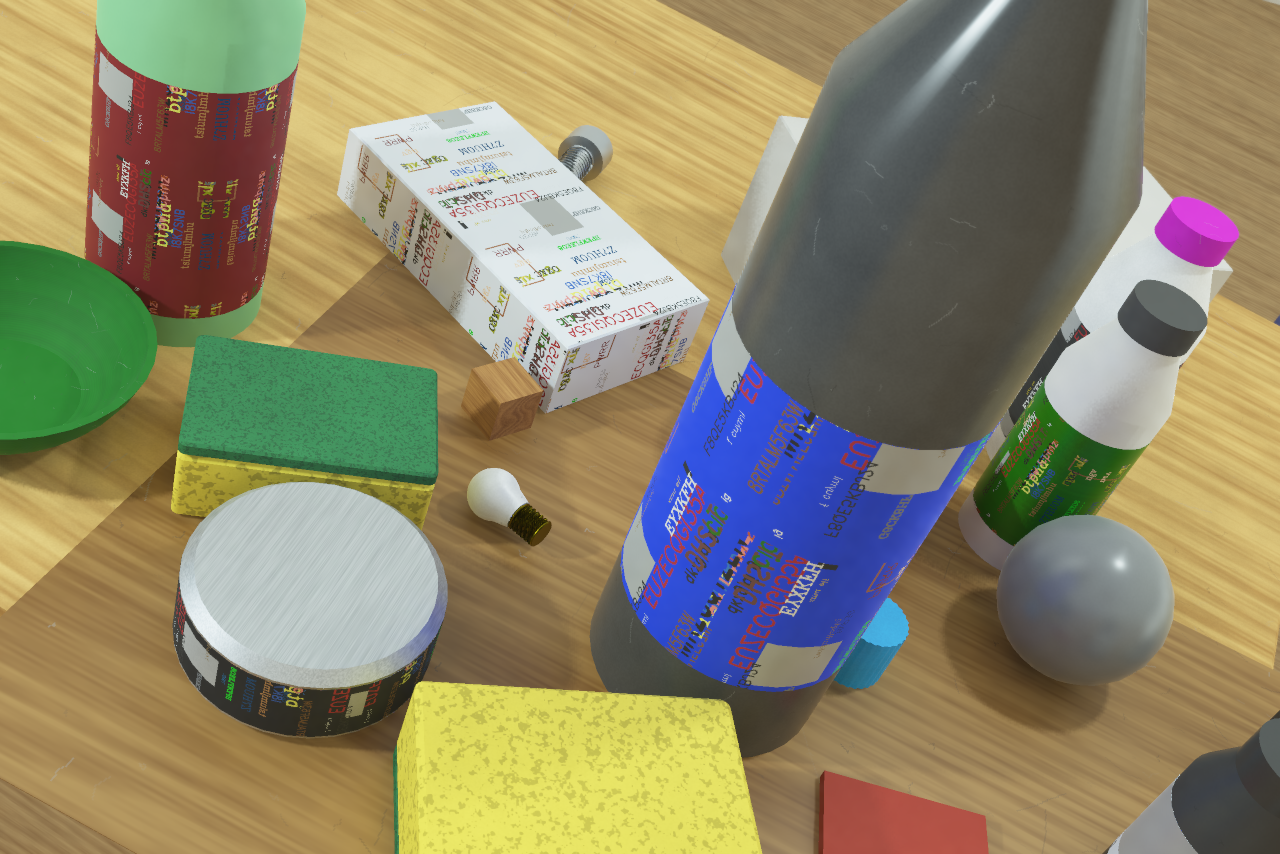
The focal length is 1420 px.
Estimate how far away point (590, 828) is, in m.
0.411
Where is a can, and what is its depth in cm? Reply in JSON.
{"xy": [307, 609], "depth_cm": 44.3}
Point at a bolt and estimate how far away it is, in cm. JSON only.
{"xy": [586, 152], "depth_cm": 71.4}
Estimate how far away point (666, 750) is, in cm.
43.9
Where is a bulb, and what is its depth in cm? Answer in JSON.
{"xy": [506, 505], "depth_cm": 52.8}
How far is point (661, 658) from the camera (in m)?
0.471
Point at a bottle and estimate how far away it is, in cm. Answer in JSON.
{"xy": [1085, 422], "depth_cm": 55.4}
